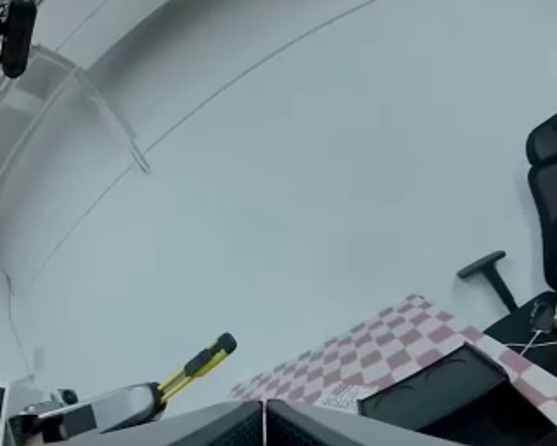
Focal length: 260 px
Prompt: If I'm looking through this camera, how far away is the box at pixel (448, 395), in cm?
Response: I'd estimate 31.5 cm.

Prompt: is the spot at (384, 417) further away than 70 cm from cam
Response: No

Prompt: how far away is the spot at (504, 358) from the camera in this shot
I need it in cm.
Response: 37.4 cm or so.

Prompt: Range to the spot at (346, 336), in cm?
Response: 103.2 cm from the camera.

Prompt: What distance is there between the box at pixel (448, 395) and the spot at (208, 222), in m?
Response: 1.176 m

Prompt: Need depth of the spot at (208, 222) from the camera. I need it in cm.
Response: Depth: 127.7 cm.

